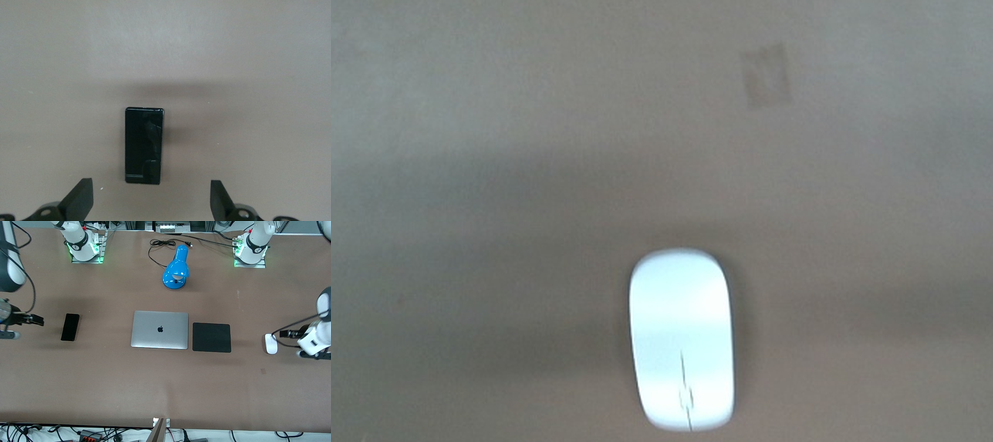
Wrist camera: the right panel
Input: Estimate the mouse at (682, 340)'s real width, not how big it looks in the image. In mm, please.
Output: ~59 millimeters.
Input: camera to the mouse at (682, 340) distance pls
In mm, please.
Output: ~323 millimeters.
